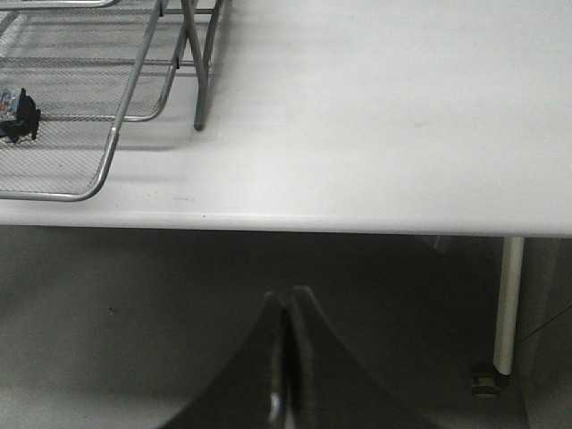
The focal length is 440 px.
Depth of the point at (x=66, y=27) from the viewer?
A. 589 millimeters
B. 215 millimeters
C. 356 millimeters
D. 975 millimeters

A. 589 millimeters

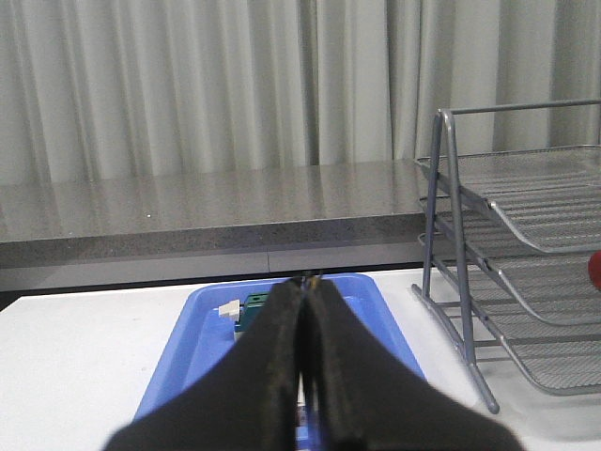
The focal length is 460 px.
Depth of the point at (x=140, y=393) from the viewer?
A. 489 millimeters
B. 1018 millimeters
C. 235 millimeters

A. 489 millimeters

